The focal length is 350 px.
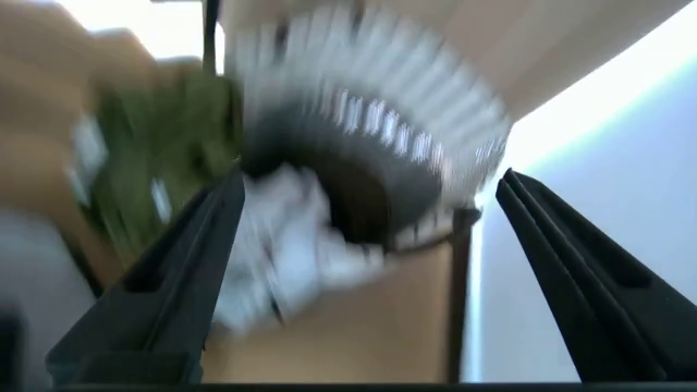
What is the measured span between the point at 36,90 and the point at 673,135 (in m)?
1.133

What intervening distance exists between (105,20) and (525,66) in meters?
0.955

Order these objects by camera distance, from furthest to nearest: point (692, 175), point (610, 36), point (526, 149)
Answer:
1. point (526, 149)
2. point (610, 36)
3. point (692, 175)

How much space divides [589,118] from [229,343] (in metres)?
0.829

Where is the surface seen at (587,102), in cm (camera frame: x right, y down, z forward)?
(49.0, -18.7, 70.3)

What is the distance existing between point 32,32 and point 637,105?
1.180 m

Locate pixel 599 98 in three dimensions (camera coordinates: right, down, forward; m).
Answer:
(0.499, -0.190, 0.681)

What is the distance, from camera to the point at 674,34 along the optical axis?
585 mm

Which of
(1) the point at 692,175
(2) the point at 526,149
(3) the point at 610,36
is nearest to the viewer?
(1) the point at 692,175

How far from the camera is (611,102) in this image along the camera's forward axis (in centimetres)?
65.6

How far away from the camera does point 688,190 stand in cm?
51.2

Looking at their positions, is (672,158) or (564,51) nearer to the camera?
(672,158)

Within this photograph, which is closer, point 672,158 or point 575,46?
point 672,158

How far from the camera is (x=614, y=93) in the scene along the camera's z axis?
0.656 meters

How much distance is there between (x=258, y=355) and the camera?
0.680 meters

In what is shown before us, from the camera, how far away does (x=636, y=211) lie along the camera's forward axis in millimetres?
567

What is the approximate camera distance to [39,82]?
689 mm

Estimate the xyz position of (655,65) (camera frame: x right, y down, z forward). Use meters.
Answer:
(0.538, -0.224, 0.602)

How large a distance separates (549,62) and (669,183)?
0.344 metres

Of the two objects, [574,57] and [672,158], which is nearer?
[672,158]

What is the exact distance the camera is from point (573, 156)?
704 mm

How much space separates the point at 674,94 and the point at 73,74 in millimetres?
1107

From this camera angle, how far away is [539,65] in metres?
0.768
